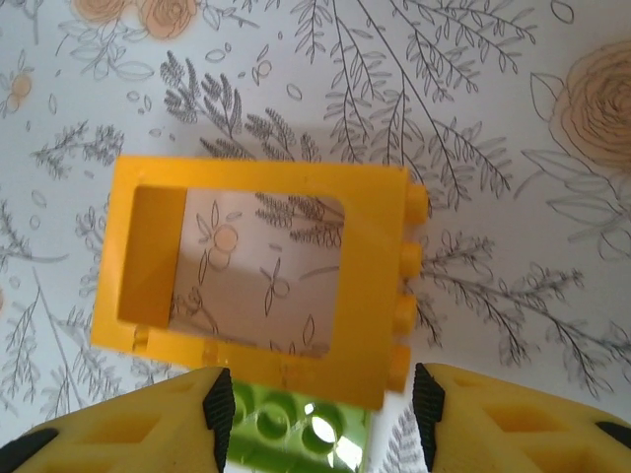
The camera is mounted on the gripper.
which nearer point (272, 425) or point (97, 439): point (97, 439)
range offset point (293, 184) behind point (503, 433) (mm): 49
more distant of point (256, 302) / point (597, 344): point (256, 302)
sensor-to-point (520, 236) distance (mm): 119
